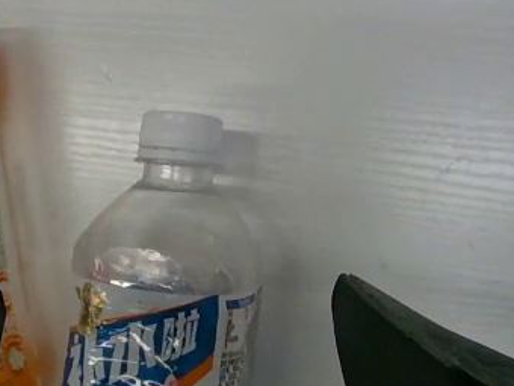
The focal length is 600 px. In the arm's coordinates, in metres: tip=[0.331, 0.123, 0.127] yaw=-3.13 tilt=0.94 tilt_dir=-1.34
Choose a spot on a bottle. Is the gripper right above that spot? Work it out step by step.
Bottle: pixel (165, 262)
Going straight down, the gripper lands at: (209, 280)
Offset right in the picture ≈ -0.014 m
Offset up in the picture ≈ 0.005 m
Picture right, in the arm's axes = (cos(yaw), sin(yaw)) = (cos(-3.13), sin(-3.13)) = (-1.000, -0.012)
Picture up, in the arm's axes = (-sin(yaw), cos(yaw)) = (0.012, -1.000)
Move = offset right × picture right + offset up × picture up = -0.014 × (-1.000, -0.012) + 0.005 × (0.012, -1.000) = (0.014, -0.005) m
Target = tip + move = (0.331, 0.123) + (0.014, -0.005) = (0.345, 0.118) m
Distance to move = √(0.014² + (-0.005)²) = 0.015 m
Lined up (within 0.02 m)? 0.015 < 0.02, so yes
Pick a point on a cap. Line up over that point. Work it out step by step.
Cap: pixel (186, 138)
Going straight down, the gripper lands at: (209, 280)
Offset right in the picture ≈ -0.009 m
Offset up in the picture ≈ 0.046 m
Picture right, in the arm's axes = (cos(yaw), sin(yaw)) = (cos(-3.13), sin(-3.13)) = (-1.000, -0.012)
Picture up, in the arm's axes = (-sin(yaw), cos(yaw)) = (0.012, -1.000)
Move = offset right × picture right + offset up × picture up = -0.009 × (-1.000, -0.012) + 0.046 × (0.012, -1.000) = (0.010, -0.046) m
Target = tip + move = (0.331, 0.123) + (0.010, -0.046) = (0.341, 0.077) m
Distance to move = √(0.010² + (-0.046)²) = 0.047 m
Already lined up (within 0.02 m)? 0.047 ≥ 0.02, so no
